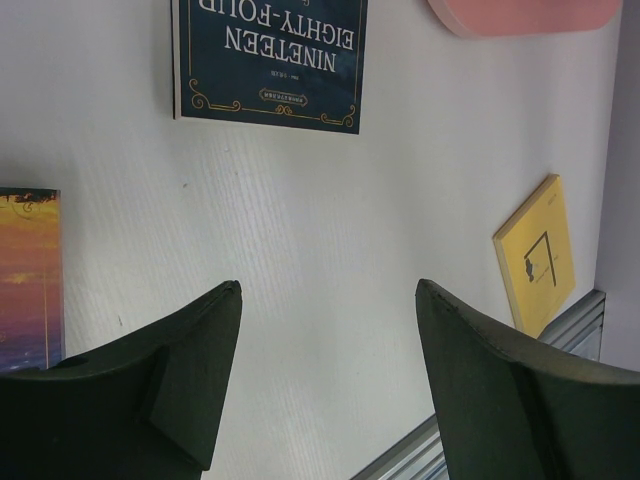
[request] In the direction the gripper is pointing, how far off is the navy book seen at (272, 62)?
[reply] 7.1 in.
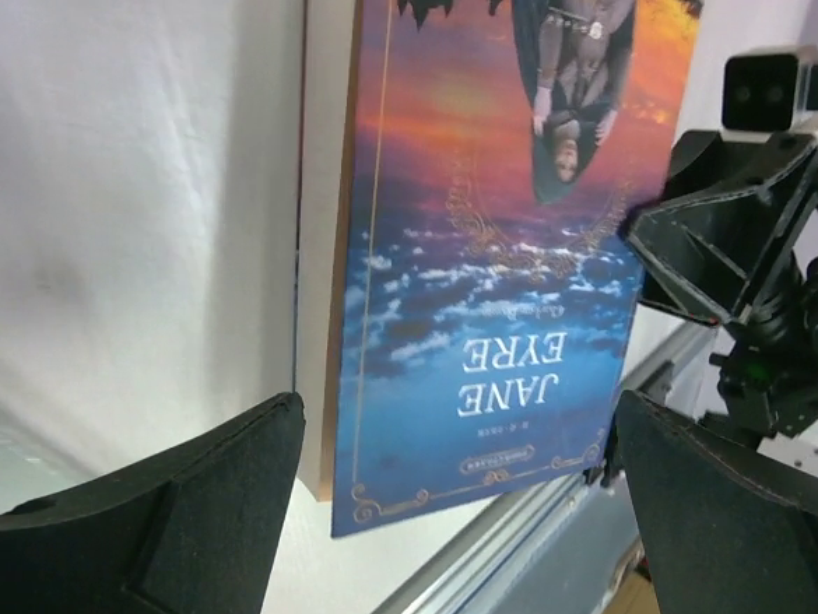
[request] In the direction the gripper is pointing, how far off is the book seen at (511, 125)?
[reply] 3.5 in.
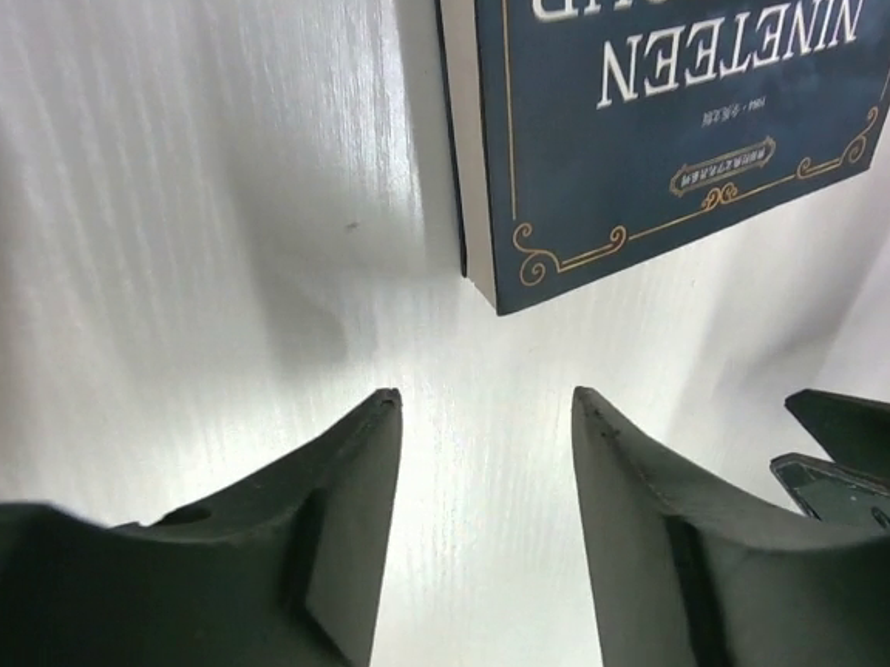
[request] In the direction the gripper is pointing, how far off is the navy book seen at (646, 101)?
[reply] 1.8 in.
